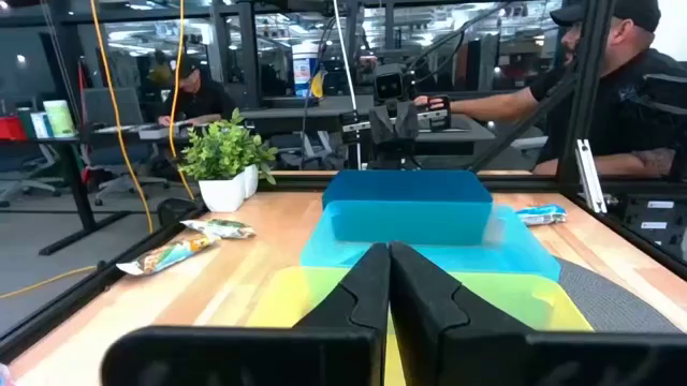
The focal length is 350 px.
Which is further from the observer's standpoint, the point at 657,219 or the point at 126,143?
the point at 126,143

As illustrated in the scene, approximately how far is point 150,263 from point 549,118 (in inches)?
32.42

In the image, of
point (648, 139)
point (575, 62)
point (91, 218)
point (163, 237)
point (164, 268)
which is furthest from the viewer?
point (91, 218)

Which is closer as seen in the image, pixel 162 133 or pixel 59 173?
pixel 162 133

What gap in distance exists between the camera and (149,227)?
2.815m

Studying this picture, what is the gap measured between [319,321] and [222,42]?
3.691m

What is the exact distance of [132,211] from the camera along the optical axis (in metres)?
3.086

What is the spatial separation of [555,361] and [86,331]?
18.31 inches

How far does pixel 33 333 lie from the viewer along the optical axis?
355 millimetres

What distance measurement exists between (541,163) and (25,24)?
4.600m

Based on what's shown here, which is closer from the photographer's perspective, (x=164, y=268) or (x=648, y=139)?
(x=164, y=268)

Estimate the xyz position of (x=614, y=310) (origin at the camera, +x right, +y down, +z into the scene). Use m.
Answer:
(0.286, 0.121, 0.366)

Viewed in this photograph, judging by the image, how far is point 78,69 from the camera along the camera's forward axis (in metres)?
3.477

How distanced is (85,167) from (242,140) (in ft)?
10.209

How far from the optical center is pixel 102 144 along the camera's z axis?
6.818 feet

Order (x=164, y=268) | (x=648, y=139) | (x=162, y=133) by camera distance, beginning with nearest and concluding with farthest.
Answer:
1. (x=164, y=268)
2. (x=648, y=139)
3. (x=162, y=133)

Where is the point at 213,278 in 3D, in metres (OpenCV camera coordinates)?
(-0.177, 0.108, 0.462)

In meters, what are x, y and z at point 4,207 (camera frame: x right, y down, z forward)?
(-3.317, 0.102, 3.346)

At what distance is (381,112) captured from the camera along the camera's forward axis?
0.569 m

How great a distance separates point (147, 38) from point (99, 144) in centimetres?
188.1

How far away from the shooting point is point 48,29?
3.348 metres

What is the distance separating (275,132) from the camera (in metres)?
1.107

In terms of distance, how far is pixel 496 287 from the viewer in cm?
32.2
